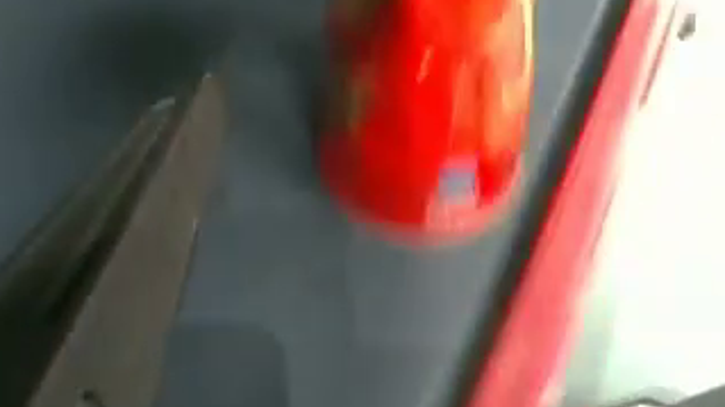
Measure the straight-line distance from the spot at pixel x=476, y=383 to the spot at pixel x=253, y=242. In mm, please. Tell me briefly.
Somewhere around 79 millimetres.
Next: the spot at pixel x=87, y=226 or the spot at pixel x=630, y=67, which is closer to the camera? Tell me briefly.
Should be the spot at pixel x=87, y=226.
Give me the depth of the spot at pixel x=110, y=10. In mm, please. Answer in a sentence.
That's 290 millimetres.
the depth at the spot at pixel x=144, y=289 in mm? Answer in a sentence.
It's about 101 millimetres away.
